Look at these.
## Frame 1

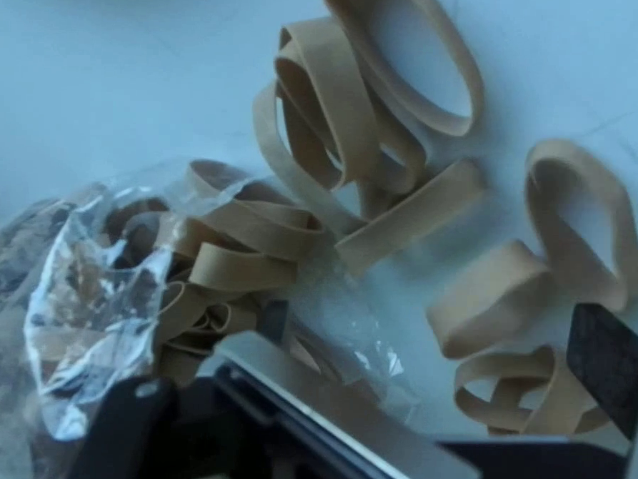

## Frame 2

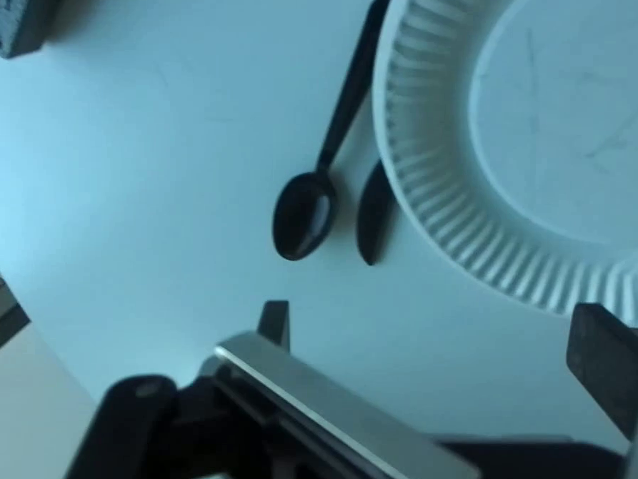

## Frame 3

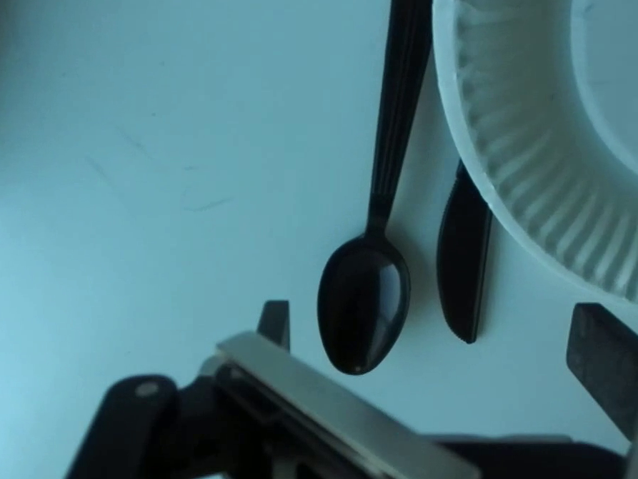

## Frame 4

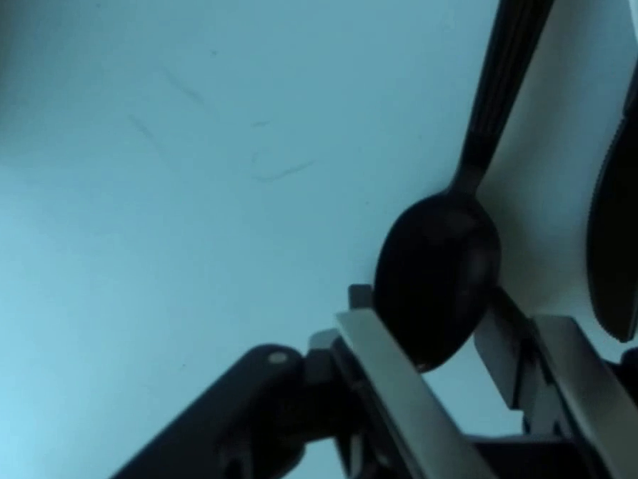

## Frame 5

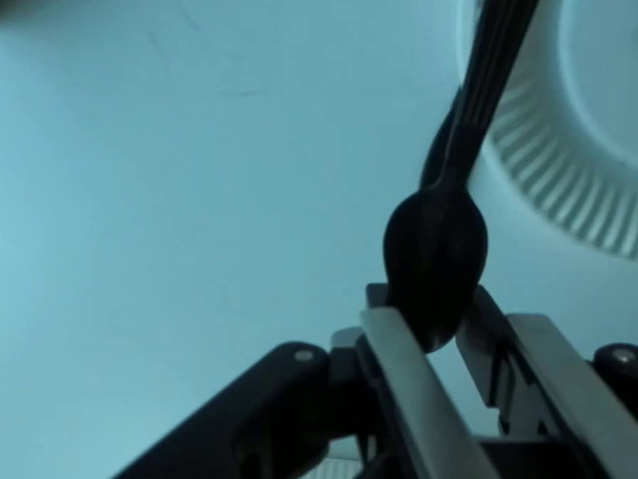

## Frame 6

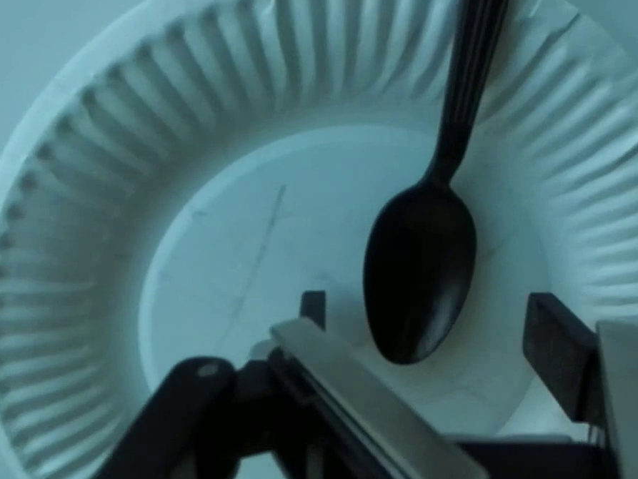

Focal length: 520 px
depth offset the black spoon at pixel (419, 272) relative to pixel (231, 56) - 26 mm
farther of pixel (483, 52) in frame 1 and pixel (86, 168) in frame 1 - pixel (86, 168) in frame 1
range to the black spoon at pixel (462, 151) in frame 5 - 147 mm
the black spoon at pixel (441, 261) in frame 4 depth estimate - 147 mm
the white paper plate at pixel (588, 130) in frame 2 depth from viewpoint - 240 mm
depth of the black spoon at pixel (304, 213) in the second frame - 310 mm
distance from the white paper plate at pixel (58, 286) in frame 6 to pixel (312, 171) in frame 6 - 80 mm
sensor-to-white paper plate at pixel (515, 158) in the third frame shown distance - 173 mm
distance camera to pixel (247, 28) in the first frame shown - 166 mm
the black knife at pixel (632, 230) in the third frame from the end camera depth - 150 mm
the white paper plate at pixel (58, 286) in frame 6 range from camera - 152 mm
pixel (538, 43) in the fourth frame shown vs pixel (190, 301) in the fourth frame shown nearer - pixel (538, 43) in the fourth frame shown
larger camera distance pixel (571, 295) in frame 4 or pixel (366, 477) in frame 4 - pixel (571, 295) in frame 4
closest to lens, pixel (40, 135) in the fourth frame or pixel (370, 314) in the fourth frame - pixel (370, 314) in the fourth frame
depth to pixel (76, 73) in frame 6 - 129 mm
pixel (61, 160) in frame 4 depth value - 172 mm
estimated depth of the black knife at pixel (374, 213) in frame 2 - 303 mm
